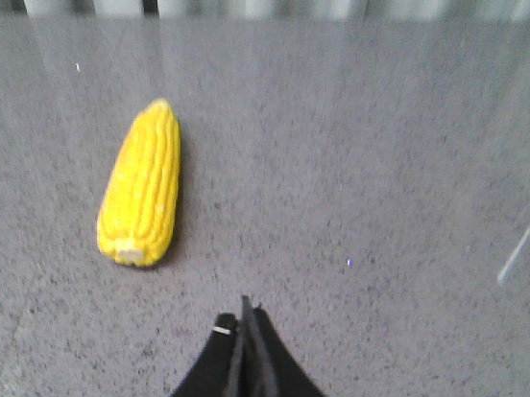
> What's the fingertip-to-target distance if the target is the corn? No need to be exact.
Looks like 21 centimetres.
